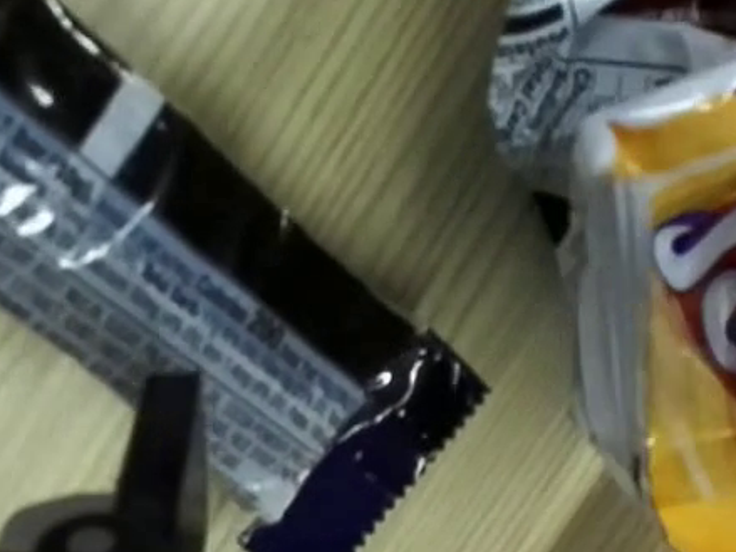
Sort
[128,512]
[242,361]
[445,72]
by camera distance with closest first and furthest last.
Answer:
1. [128,512]
2. [242,361]
3. [445,72]

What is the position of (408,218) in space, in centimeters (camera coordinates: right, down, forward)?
(0.7, -1.0, 20.6)

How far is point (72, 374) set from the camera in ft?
0.609

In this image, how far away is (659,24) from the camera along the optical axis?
0.161 meters

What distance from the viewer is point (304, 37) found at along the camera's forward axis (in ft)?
0.604

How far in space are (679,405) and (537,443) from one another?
0.072 meters

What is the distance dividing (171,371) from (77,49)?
42 millimetres

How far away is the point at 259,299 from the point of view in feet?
0.566

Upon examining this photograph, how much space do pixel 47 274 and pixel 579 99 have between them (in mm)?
75

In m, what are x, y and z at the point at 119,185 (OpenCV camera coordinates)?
(-0.032, -0.012, 0.156)

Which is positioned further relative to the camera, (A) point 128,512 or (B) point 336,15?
(B) point 336,15

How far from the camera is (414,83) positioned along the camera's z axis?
0.647ft

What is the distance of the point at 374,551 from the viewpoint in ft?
0.758

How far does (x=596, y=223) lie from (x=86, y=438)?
0.277 ft

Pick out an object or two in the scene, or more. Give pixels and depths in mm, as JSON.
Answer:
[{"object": "chip bag", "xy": [713, 192], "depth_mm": 161}]

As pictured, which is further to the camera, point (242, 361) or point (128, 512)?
point (242, 361)

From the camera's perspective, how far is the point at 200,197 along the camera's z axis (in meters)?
0.164

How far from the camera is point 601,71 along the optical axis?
0.167 meters
